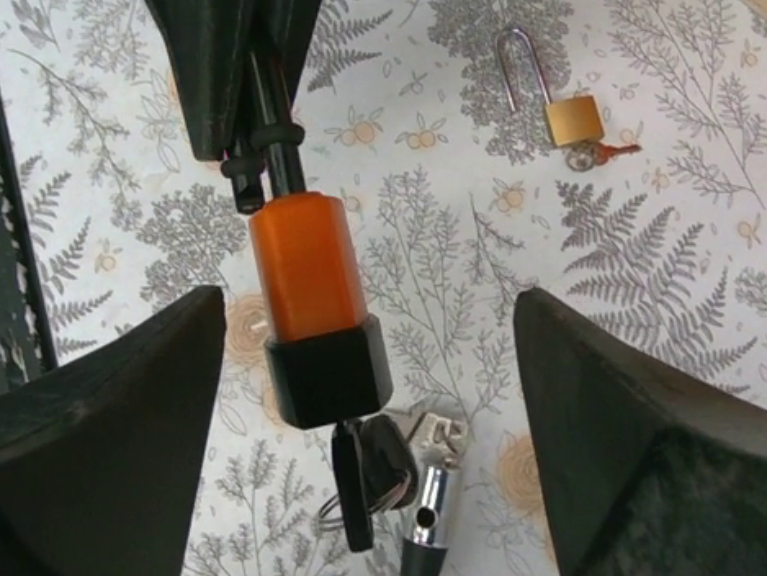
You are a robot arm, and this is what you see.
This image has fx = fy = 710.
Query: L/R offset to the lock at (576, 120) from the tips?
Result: right by 11.8 centimeters
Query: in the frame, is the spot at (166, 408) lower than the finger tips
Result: yes
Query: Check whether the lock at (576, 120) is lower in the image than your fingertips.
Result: no
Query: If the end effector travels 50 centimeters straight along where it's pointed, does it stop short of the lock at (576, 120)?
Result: no
